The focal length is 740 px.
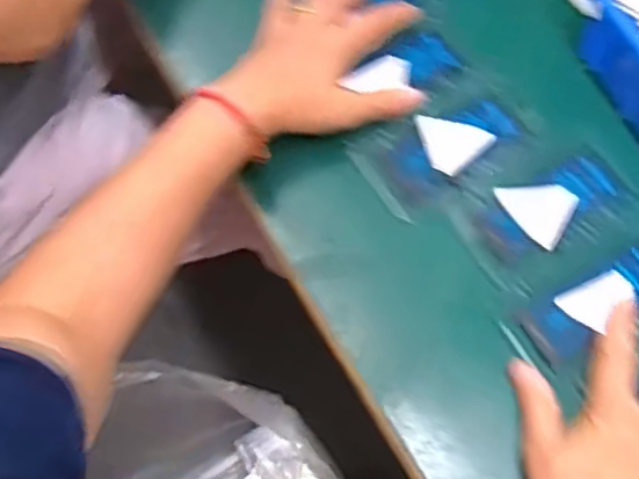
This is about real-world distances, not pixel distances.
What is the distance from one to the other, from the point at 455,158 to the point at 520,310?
11.9 centimetres

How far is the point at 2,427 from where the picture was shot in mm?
317

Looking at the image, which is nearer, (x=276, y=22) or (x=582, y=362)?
(x=582, y=362)

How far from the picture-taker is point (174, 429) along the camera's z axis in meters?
0.778

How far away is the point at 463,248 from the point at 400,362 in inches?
3.46

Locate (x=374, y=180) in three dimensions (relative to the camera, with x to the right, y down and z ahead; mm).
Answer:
(39, -41, 525)

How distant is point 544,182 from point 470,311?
0.106 metres

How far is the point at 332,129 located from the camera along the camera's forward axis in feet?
1.712

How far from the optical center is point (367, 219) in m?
0.520

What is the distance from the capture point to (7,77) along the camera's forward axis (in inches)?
26.17

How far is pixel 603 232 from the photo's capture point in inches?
19.43

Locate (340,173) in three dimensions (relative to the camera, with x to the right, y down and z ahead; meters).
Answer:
(0.015, -0.046, 0.531)

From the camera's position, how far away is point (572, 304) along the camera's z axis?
0.469m

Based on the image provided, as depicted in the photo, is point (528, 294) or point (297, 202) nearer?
point (528, 294)

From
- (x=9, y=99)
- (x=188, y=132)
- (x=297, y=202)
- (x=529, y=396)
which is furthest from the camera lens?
(x=9, y=99)

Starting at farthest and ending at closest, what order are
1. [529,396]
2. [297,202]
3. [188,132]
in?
[297,202], [188,132], [529,396]

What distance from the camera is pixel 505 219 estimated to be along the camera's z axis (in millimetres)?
504

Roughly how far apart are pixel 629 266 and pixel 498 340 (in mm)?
97

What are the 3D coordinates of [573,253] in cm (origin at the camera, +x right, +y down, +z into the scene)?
(16.7, 1.0, 48.8)

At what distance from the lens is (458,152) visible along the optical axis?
1.738 feet

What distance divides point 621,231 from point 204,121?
280mm

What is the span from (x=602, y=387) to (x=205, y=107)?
297 mm

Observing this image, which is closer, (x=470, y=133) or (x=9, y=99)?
(x=470, y=133)
